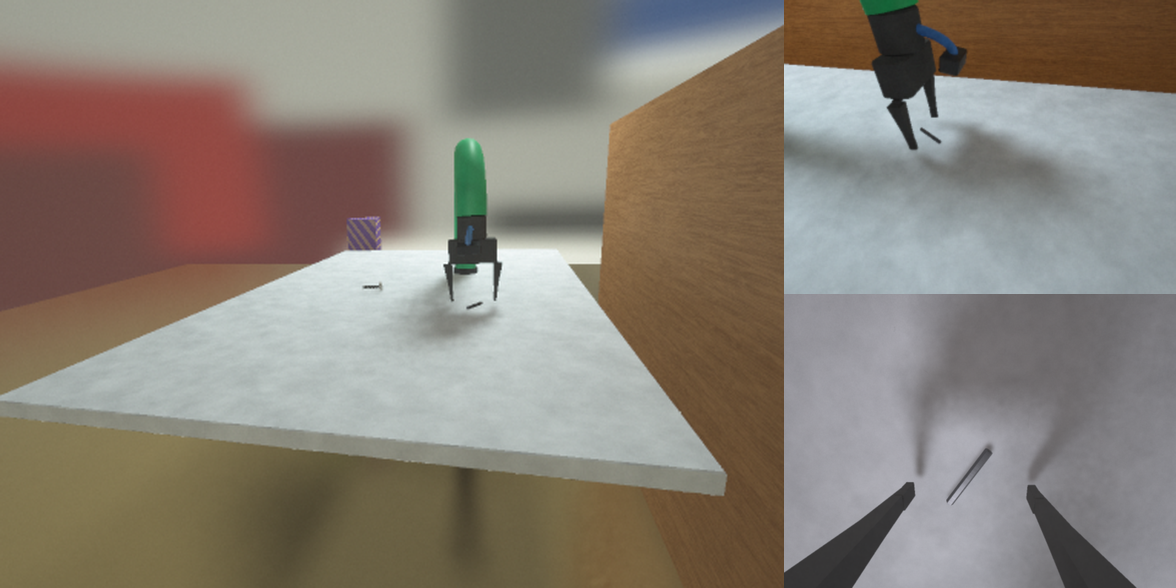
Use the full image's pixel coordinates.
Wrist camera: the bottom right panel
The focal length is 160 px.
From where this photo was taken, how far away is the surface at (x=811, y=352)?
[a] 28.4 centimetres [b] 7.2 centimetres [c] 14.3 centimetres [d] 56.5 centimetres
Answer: c
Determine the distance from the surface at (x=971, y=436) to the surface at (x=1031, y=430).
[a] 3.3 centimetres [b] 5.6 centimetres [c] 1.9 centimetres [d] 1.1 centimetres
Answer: b
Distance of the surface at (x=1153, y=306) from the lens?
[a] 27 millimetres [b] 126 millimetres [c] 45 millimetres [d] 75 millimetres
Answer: b
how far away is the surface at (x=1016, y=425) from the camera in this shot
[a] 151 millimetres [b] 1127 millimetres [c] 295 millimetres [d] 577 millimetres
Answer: a
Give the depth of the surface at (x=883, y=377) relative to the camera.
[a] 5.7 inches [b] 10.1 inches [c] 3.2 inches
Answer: a
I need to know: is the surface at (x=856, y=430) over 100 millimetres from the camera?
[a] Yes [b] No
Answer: a
